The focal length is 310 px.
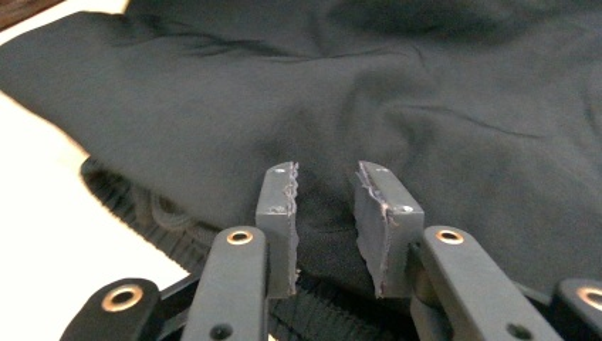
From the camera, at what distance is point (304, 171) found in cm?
13.0

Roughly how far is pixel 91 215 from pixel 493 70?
0.726ft

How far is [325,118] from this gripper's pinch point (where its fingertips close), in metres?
0.045

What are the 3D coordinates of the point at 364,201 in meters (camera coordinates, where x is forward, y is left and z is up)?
(0.091, -0.019, -0.009)

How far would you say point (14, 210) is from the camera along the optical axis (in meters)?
0.147

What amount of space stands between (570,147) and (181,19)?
23.6 centimetres

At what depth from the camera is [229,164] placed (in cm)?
13.0

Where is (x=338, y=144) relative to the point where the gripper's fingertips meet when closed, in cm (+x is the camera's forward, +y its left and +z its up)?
(2.7, -0.8, 1.8)

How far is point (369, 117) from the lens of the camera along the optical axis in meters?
0.151

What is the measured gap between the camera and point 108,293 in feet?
0.181

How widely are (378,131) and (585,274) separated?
0.087 metres

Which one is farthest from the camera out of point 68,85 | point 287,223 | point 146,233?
point 68,85

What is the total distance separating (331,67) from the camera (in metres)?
0.167

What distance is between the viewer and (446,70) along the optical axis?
0.175 meters

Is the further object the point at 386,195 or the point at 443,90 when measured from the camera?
the point at 443,90

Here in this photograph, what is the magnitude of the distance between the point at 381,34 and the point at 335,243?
0.475 feet

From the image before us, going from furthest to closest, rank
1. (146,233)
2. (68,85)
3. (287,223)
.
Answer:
(68,85), (146,233), (287,223)

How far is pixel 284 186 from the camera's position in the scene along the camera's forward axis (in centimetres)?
8.6

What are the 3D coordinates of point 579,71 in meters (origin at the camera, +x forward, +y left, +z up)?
(0.173, -0.158, 0.056)

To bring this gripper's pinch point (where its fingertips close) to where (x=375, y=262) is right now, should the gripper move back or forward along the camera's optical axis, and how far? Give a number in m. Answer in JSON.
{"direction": "back", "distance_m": 0.033}

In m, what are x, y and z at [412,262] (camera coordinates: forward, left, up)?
(0.071, -0.026, -0.021)

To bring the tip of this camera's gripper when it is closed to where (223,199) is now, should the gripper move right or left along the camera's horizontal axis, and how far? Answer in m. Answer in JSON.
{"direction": "left", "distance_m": 0.038}

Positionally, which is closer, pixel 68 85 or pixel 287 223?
pixel 287 223

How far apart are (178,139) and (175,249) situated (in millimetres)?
53

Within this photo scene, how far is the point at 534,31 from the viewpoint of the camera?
19.0 cm

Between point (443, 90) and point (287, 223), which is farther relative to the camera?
point (443, 90)
